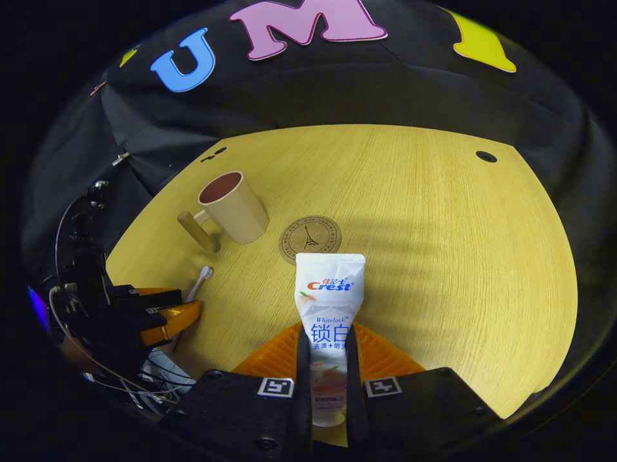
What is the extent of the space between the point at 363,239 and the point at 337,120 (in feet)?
1.613

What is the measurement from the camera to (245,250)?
30.4 centimetres

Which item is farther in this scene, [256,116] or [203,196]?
[256,116]

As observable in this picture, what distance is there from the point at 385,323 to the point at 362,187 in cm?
24.0

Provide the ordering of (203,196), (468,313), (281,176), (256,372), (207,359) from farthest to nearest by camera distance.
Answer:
(281,176)
(203,196)
(207,359)
(468,313)
(256,372)

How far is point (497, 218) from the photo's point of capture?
21.1 cm

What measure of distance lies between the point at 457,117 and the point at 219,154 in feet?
2.573

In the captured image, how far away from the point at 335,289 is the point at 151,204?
793 millimetres

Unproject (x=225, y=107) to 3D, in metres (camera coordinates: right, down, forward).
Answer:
(-0.315, -0.512, 0.583)

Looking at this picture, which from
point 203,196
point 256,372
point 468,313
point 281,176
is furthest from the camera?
point 281,176

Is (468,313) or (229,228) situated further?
(229,228)

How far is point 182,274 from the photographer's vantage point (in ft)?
1.018

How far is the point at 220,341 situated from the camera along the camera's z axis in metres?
0.212

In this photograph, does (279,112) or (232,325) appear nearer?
(232,325)

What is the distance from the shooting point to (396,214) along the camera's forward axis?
271mm

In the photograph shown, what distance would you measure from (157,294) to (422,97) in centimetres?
70.8

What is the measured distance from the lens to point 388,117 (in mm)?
467

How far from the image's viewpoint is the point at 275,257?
11.02 inches

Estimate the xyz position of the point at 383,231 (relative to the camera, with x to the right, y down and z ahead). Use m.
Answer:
(0.098, 0.000, 0.259)

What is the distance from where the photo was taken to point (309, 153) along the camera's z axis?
0.460m

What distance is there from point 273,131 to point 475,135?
668 mm

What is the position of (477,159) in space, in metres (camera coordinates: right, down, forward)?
(0.358, -0.182, 0.307)

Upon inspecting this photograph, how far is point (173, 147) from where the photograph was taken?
2.522 feet
